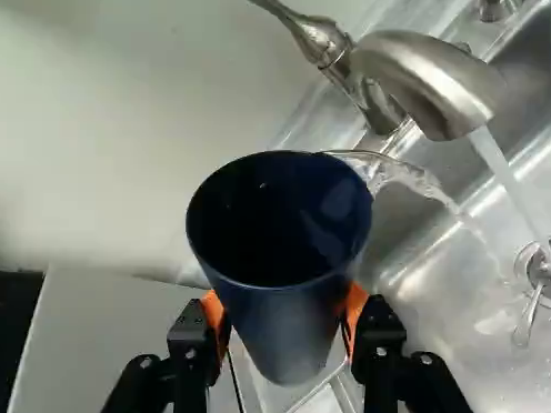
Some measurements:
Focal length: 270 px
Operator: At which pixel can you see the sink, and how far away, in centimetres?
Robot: (473, 372), 38 centimetres
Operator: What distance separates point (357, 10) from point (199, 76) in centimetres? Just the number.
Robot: 25
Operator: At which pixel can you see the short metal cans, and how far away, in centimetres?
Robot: No short metal cans in this image
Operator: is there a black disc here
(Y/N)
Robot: N
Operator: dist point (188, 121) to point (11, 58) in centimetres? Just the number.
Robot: 21
